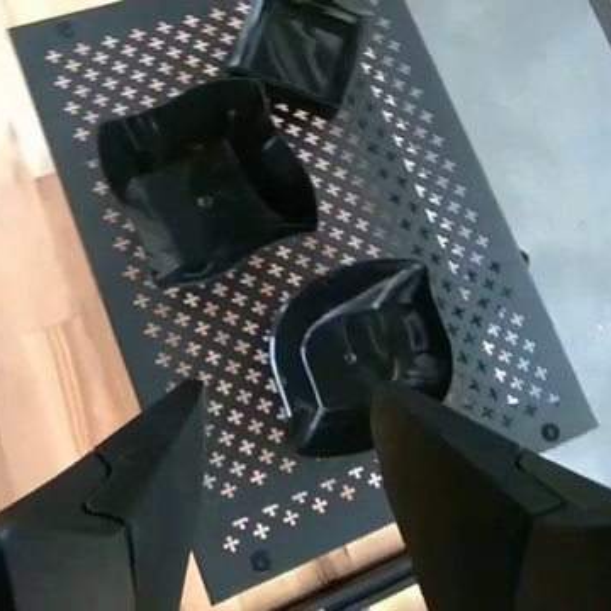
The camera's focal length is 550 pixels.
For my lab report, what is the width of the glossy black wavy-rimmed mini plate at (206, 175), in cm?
8.3 centimetres
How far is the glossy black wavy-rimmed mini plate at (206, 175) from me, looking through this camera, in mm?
293 millimetres
